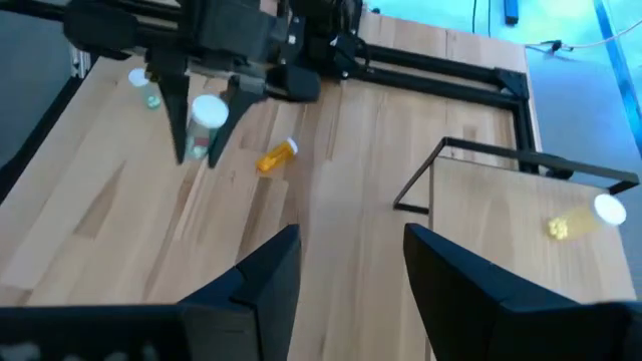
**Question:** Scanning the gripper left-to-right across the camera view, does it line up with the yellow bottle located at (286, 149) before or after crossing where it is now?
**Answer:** Before.

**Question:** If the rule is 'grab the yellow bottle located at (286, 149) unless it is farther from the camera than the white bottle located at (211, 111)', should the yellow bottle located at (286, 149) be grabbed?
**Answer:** No.

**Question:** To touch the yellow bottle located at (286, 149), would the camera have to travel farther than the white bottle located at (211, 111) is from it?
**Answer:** Yes.

